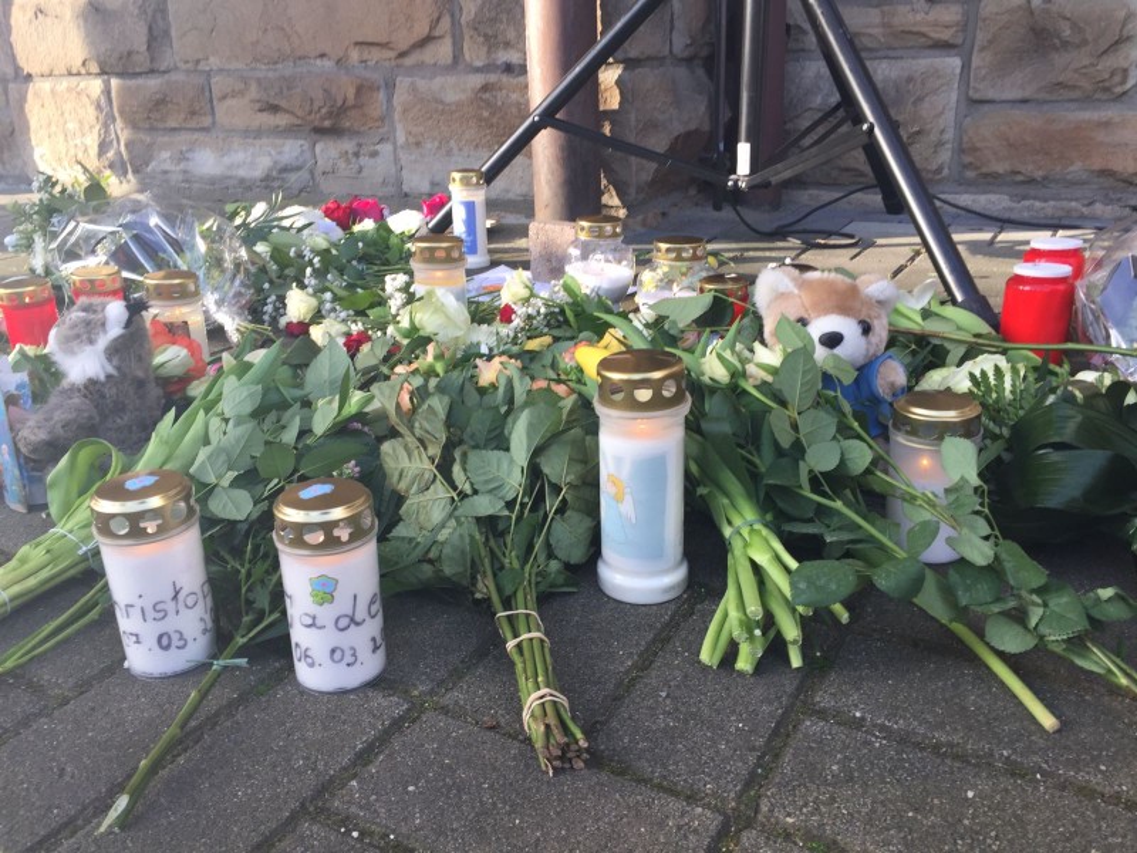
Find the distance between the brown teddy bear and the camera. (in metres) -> 1.42 metres
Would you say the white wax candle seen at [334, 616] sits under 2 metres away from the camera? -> Yes
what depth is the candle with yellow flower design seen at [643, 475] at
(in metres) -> 1.31 metres
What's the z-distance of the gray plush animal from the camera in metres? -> 1.51 metres
